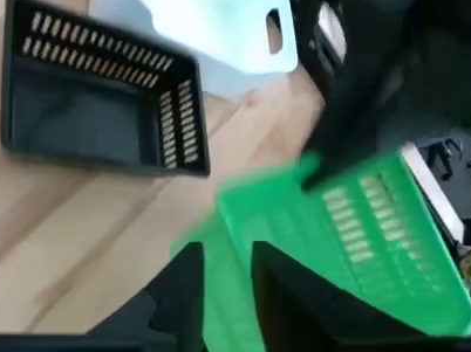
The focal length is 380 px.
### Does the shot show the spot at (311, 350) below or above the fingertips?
below

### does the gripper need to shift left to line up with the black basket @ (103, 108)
yes

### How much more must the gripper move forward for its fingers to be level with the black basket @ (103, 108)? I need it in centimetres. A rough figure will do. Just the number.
22

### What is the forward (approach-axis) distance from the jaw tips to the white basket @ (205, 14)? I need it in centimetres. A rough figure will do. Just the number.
35

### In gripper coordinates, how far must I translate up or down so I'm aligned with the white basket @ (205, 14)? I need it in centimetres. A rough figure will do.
9 up

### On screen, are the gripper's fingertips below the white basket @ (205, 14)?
yes

